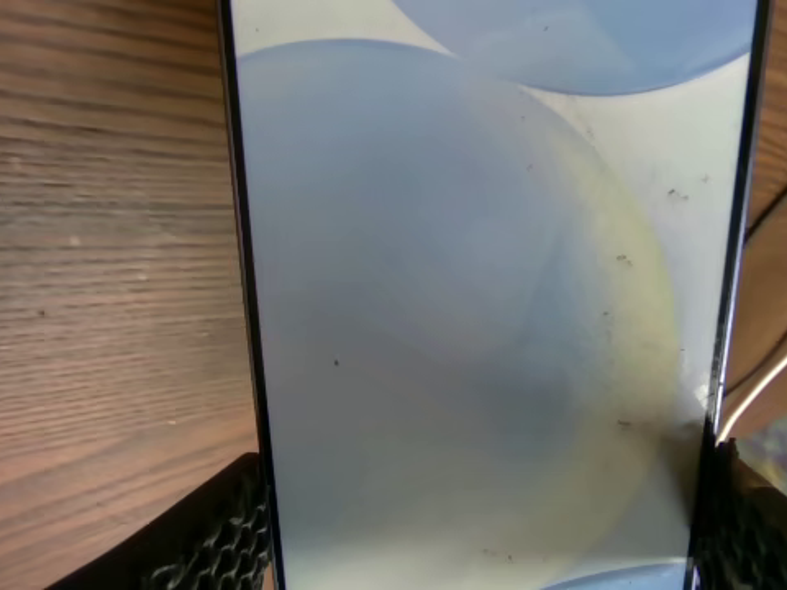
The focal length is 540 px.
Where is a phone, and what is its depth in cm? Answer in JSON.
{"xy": [491, 148], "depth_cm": 7.5}
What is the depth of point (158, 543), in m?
0.06
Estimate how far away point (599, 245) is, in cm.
8.0
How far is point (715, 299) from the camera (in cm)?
8.2
